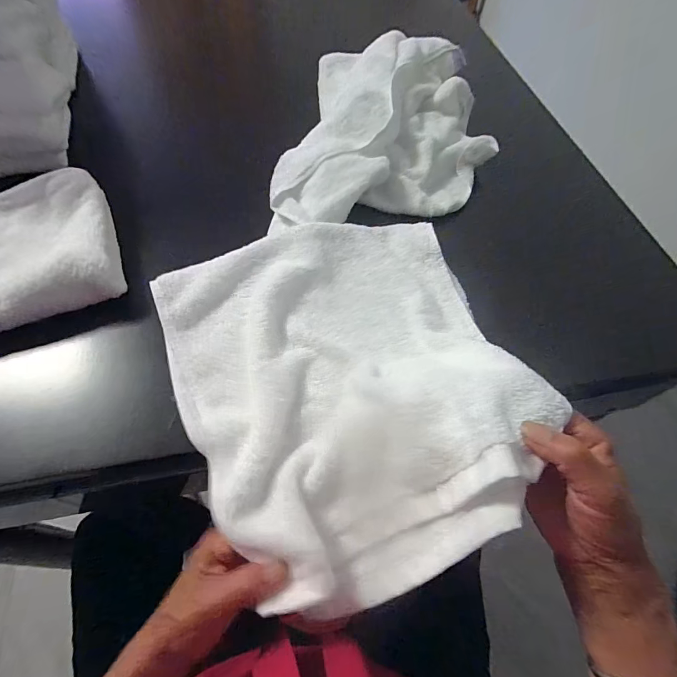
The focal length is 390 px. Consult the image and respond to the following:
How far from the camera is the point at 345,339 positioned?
381 millimetres

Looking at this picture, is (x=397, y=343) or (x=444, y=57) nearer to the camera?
(x=397, y=343)

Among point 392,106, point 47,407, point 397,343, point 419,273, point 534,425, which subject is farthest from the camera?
point 47,407

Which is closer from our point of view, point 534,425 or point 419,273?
point 534,425

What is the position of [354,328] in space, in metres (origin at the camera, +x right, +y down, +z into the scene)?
(0.015, -0.010, 0.388)

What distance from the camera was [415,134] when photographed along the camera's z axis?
1.734 ft

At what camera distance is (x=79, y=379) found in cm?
60.0

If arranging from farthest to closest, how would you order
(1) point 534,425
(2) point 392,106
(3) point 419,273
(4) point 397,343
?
(2) point 392,106
(3) point 419,273
(4) point 397,343
(1) point 534,425

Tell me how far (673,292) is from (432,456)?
1.369 ft

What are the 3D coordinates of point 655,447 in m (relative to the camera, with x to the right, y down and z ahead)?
(0.986, 0.339, 1.223)

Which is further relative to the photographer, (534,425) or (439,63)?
(439,63)

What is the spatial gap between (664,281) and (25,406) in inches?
33.96

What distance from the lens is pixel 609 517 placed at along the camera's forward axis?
23.5cm

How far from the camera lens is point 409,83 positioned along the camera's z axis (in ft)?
1.812

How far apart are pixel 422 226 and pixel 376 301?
124mm

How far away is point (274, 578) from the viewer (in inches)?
10.85

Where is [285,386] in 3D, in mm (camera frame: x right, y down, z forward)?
(-46, 42, 342)

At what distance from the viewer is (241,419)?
0.333 m

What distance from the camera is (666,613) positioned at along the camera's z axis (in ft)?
0.790

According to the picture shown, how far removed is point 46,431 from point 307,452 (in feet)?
1.535

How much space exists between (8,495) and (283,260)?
0.475 metres

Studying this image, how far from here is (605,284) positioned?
0.543m

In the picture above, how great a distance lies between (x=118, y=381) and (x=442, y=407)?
539 mm
